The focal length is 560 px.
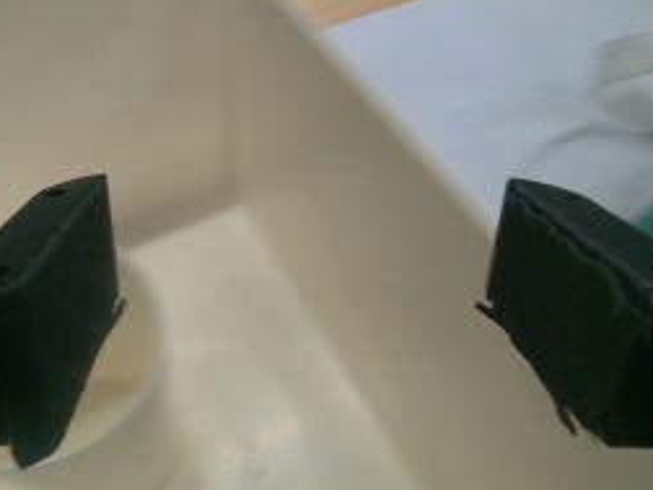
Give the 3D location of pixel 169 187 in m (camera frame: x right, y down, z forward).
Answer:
(-0.085, -0.031, 0.299)

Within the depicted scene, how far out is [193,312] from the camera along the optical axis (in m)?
0.272

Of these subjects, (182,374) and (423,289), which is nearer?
(423,289)

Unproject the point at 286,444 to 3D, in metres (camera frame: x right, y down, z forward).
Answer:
(-0.018, 0.087, 0.241)

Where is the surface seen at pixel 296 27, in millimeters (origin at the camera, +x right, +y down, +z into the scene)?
(-11, -72, 190)

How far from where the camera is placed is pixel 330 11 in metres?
0.465

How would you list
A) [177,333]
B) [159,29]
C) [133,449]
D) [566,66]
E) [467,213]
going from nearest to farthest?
[467,213] → [133,449] → [159,29] → [177,333] → [566,66]

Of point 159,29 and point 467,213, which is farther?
point 159,29

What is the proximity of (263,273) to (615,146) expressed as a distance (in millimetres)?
243

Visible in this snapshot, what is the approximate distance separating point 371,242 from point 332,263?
0.037 meters

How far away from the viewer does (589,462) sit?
0.492 feet

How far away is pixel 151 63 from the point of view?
23.9 centimetres

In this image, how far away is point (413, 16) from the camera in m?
0.439

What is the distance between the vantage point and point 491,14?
45.1 cm

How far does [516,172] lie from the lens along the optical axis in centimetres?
35.7

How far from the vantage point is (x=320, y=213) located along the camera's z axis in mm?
233

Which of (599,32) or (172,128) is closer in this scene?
(172,128)

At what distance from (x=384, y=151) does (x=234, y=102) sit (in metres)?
0.113

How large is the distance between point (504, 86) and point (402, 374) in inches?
10.15

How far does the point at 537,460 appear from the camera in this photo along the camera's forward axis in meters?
0.168

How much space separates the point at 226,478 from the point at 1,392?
175 millimetres

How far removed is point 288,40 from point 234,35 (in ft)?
0.153

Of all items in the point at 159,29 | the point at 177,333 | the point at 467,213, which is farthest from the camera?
the point at 177,333
